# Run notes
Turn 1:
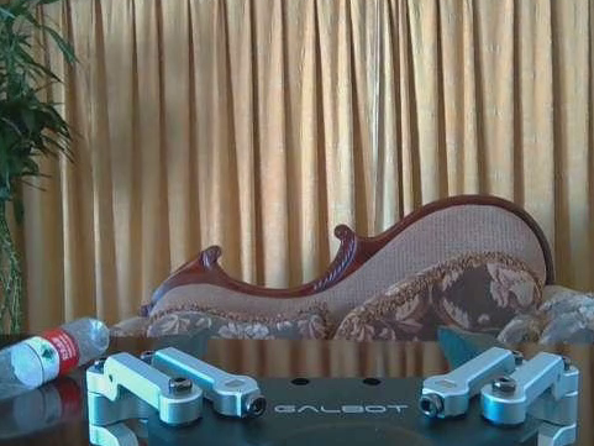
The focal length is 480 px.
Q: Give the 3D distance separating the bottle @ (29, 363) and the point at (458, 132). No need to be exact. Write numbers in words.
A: Two hundred twenty-eight centimetres.
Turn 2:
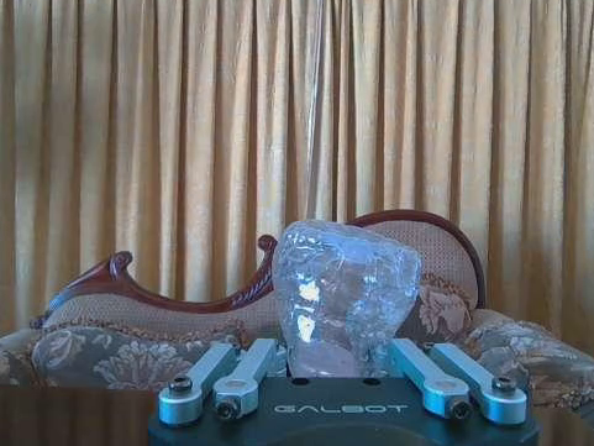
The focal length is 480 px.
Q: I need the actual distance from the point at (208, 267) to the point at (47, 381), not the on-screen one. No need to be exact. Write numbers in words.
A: Ninety-six centimetres.
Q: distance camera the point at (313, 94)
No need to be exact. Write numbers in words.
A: Two hundred thirty-four centimetres.
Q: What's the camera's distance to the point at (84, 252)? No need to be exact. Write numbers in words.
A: Two hundred forty-two centimetres.
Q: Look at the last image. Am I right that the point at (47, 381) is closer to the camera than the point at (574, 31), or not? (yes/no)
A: Yes.
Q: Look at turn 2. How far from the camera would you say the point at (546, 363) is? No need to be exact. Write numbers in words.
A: One hundred ten centimetres.
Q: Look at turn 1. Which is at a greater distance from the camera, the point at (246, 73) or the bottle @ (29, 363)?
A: The point at (246, 73).
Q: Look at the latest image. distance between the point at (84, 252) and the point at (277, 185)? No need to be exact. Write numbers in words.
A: One hundred three centimetres.
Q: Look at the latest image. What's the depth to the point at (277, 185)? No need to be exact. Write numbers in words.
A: Two hundred thirty-three centimetres.
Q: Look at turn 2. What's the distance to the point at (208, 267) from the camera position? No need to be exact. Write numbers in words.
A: Two hundred thirty-six centimetres.
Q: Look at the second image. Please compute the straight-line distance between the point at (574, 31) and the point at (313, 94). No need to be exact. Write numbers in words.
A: One hundred thirty-two centimetres.
